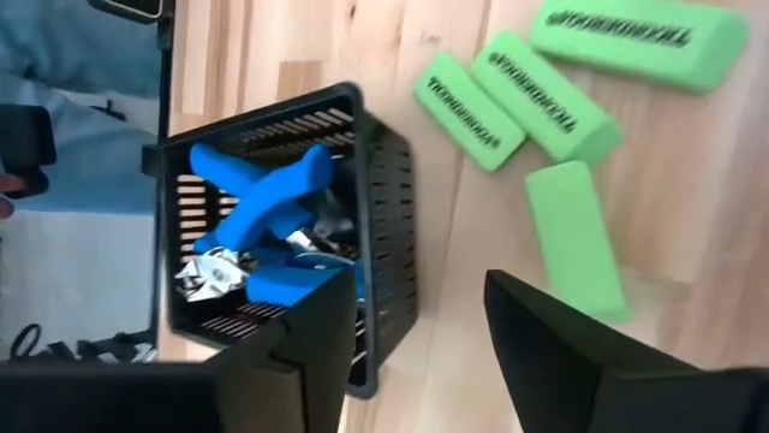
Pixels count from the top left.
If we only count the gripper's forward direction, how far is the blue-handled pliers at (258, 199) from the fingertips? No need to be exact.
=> 6 cm
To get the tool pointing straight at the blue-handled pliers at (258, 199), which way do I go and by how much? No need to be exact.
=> Left: 6 cm; up: 1 cm
